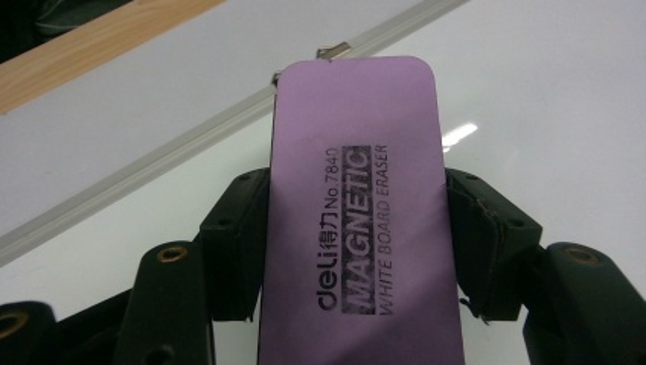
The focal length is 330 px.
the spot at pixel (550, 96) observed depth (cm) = 17.0
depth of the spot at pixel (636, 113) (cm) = 16.1
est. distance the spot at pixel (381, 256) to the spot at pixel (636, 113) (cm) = 17.1
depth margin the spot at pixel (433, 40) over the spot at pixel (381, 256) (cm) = 11.9
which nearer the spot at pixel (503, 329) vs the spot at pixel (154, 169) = spot at pixel (503, 329)
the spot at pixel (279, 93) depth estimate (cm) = 9.4
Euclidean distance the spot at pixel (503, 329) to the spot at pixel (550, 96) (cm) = 12.1
